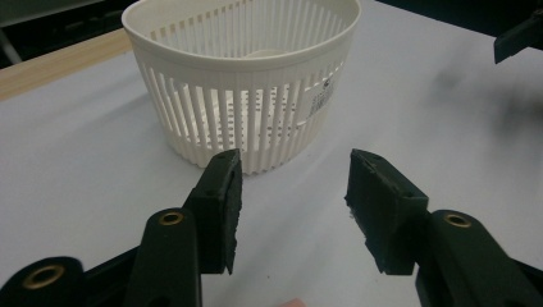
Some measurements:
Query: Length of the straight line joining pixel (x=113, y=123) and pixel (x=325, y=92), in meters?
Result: 0.181
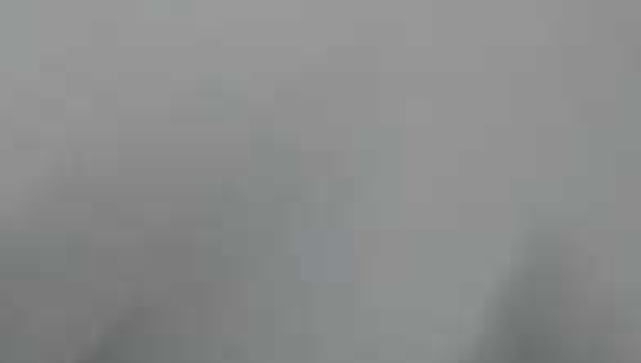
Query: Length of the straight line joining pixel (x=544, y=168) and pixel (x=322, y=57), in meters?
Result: 0.052
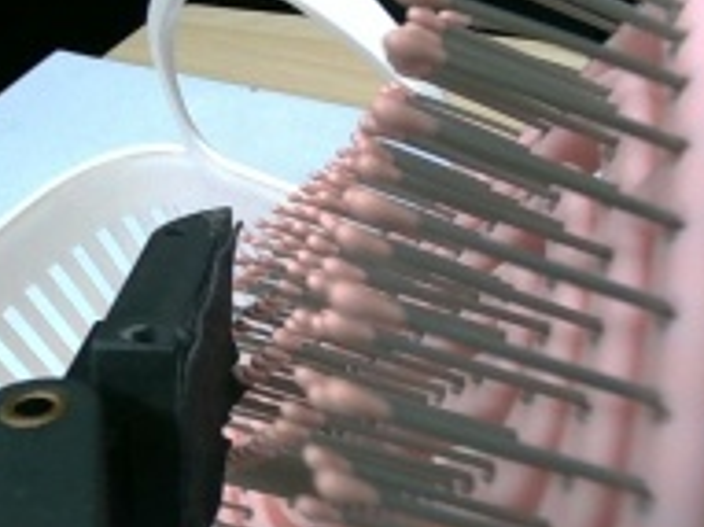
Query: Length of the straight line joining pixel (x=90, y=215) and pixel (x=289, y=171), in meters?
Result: 0.142
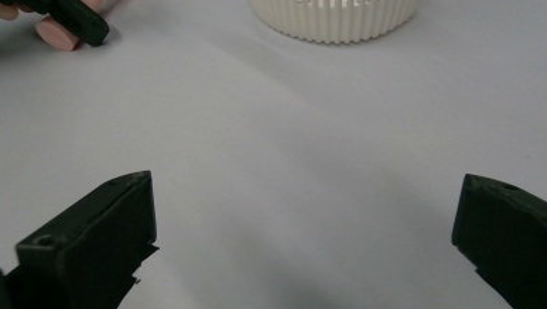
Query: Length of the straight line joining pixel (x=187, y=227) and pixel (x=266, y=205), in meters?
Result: 0.044
